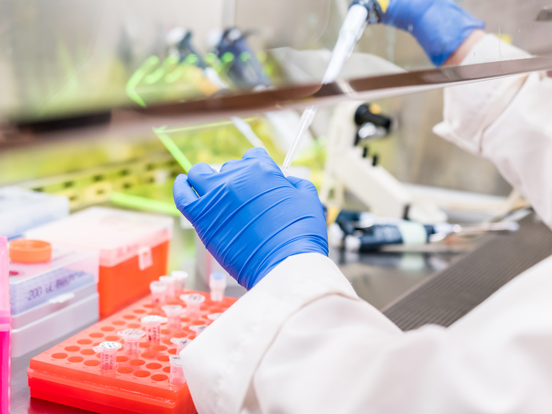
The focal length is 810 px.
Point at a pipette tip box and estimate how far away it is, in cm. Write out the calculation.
Position in the image: (116, 248)
Edge pixels: (31, 229), (165, 270)
Span in the image = √((165 − 31)² + (270 − 229)²) = 140 px
Real span ≈ 11.5 cm
Distance = focal length × real span ÷ span in the image = 810 × 11.5 ÷ 140 = 66.5 cm
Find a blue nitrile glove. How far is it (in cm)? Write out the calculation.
Position in the image: (251, 213)
Edge pixels: (173, 185), (327, 242)
Span in the image = √((327 − 173)² + (242 − 185)²) = 164 px
Real span ≈ 10.2 cm
Distance = focal length × real span ÷ span in the image = 810 × 10.2 ÷ 164 = 50.4 cm
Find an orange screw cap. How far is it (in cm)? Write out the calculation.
Position in the image: (30, 251)
Edge pixels: (9, 250), (51, 251)
Span in the image = √((51 − 9)² + (251 − 250)²) = 42 px
Real span ≈ 2.9 cm
Distance = focal length × real span ÷ span in the image = 810 × 2.9 ÷ 42 = 55.9 cm
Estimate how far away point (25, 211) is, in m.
0.659
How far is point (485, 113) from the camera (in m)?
0.727
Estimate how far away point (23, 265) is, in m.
0.575
